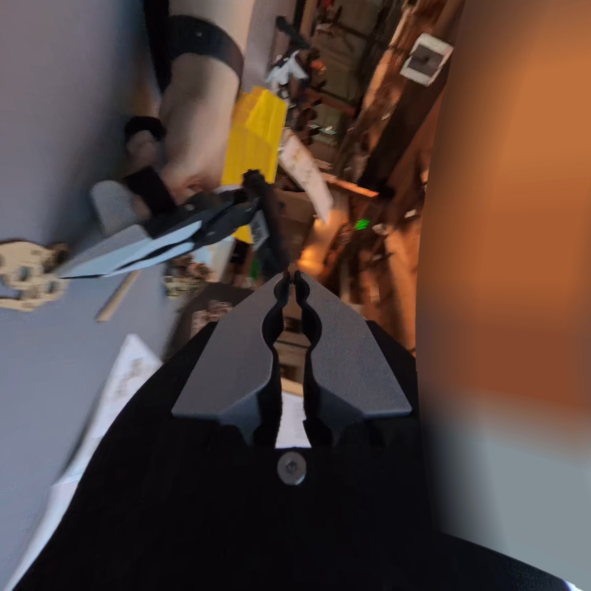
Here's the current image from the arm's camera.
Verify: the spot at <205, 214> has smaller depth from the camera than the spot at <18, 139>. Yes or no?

No.

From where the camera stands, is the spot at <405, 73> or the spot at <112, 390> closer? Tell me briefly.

The spot at <112, 390> is nearer.

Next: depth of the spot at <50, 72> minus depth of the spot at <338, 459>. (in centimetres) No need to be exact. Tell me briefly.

9 centimeters behind.

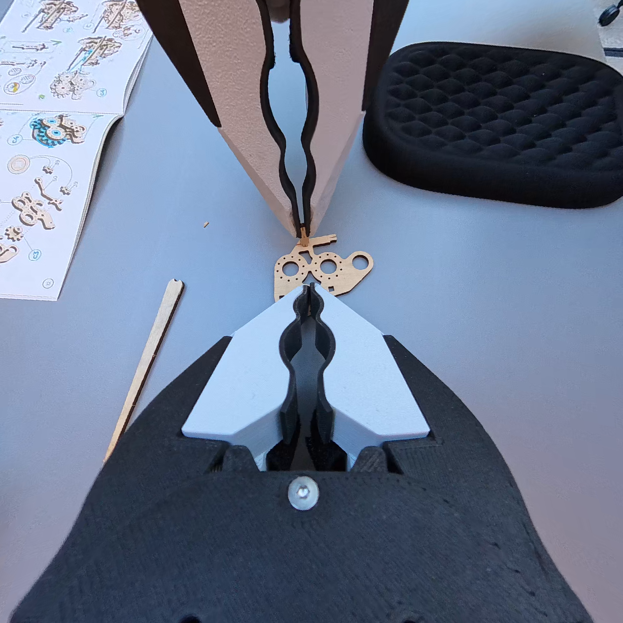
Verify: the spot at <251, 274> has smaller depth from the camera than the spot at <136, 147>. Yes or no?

Yes.

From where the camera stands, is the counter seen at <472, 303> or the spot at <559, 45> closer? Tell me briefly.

The counter seen at <472, 303> is nearer.

